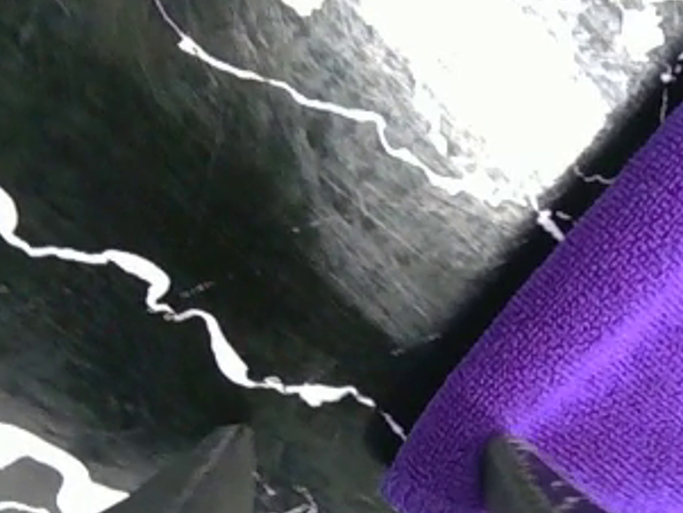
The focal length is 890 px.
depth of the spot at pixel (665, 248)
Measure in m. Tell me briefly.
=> The depth of the spot at pixel (665, 248) is 0.140 m.
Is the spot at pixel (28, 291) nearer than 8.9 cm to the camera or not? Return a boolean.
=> false
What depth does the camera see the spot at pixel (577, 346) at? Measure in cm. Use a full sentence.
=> From the lens, the spot at pixel (577, 346) is about 14.4 cm away.
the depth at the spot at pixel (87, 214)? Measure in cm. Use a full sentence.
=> Seen from the camera, the spot at pixel (87, 214) lies at a depth of 13.4 cm.
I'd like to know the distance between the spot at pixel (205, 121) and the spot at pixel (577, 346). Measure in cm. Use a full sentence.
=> Measured point to point, the spot at pixel (205, 121) and the spot at pixel (577, 346) are 6.9 cm apart.
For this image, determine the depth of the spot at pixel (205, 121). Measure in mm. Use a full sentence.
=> The camera sees the spot at pixel (205, 121) at a depth of 133 mm.
